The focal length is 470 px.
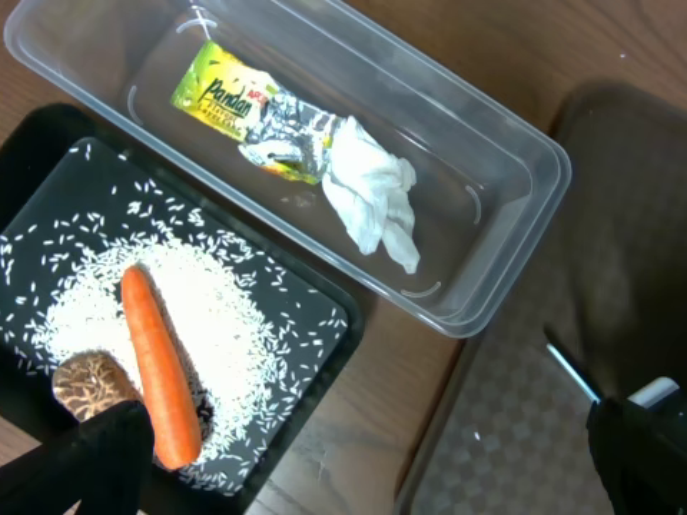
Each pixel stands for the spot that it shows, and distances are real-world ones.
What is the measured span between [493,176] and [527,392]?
0.166 meters

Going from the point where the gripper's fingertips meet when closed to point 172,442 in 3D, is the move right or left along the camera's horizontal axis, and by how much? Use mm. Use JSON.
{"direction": "left", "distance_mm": 119}

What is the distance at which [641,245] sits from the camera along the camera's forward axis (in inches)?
14.13

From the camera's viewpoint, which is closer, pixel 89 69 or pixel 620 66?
pixel 89 69

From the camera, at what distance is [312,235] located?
35.6 cm

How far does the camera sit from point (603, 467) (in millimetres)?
89

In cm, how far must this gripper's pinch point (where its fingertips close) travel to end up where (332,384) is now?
25.7

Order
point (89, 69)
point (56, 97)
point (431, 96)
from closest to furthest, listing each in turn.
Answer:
point (431, 96), point (89, 69), point (56, 97)

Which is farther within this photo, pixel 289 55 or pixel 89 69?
pixel 289 55

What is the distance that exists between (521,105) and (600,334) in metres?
0.194

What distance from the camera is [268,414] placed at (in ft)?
1.117

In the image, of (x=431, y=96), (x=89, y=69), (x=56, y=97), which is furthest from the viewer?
(x=56, y=97)

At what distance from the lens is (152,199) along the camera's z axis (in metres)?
0.357

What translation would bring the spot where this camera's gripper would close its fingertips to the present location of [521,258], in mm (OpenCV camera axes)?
(99, -33, 171)

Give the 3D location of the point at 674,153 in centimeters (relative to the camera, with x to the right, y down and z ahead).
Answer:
(27.6, -8.7, 36.8)

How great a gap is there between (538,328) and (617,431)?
28.7 centimetres

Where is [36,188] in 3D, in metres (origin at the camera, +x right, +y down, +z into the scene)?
(-0.228, -0.052, 0.359)

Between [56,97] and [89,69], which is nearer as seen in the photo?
[89,69]

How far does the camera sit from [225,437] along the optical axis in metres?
0.338

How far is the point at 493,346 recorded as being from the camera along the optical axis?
34.9cm

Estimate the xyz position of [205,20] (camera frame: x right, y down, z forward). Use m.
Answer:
(-0.110, -0.190, 0.378)

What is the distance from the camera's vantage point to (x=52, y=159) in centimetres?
36.1

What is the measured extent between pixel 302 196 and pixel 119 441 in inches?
11.18

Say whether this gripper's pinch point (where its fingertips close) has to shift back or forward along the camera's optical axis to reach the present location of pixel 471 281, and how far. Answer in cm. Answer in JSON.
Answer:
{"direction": "forward", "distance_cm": 21.7}

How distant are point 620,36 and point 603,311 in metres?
0.235

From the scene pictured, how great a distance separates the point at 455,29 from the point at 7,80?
353 mm

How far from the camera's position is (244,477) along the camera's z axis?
1.101 ft
